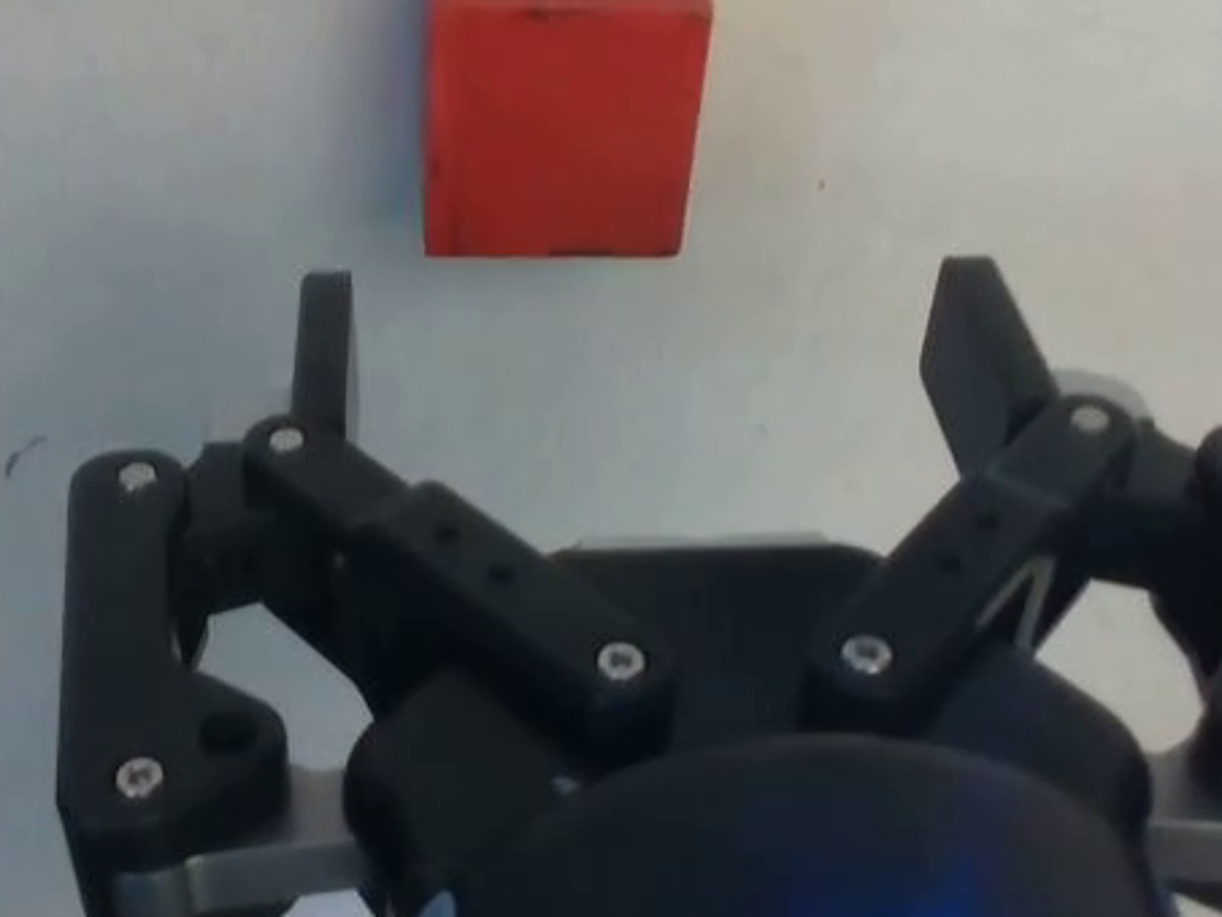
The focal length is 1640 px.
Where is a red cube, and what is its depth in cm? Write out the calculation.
Position in the image: (569, 9)
Edge pixels: (429, 77), (702, 81)
Span in the image = √((702 - 429)² + (81 - 77)²) = 273 px
True span ≈ 4.8 cm
Depth = focal length × true span / span in the image = 1640 × 4.8 / 273 = 28.8 cm
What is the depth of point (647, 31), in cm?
28.2
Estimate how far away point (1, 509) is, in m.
0.410
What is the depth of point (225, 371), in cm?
38.5
